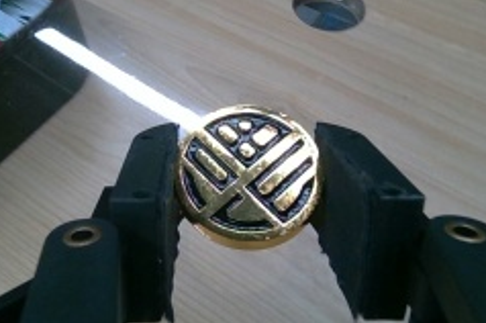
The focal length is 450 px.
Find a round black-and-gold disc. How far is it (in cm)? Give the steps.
Pixel: (248, 178)
Edges: (248, 107), (248, 248)
Size in pixels = 248 - 107 = 141 px
True size ≈ 3.1 cm
Depth = focal length × true size / size in pixels = 450 × 3.1 / 141 = 9.9 cm
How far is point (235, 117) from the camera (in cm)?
9.8
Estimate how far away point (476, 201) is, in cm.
22.4
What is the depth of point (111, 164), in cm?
24.1
